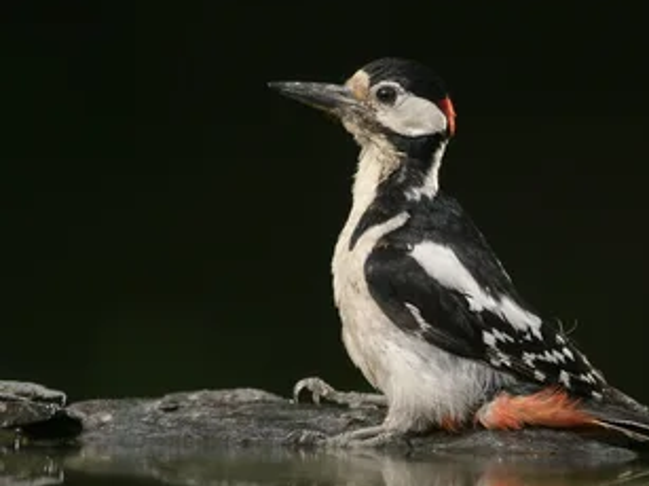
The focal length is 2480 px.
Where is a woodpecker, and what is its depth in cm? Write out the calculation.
Location: (442, 290)
Opposite edges: (311, 83), (523, 425)
Size in pixels = sqrt((523 - 311)^2 + (425 - 83)^2) = 402 px
Actual size: about 14.4 cm
Distance = focal length * actual size / size in pixels = 2480 * 14.4 / 402 = 88.8 cm
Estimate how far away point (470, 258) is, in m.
0.896
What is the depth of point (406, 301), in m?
0.879
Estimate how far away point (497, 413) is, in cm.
88.6
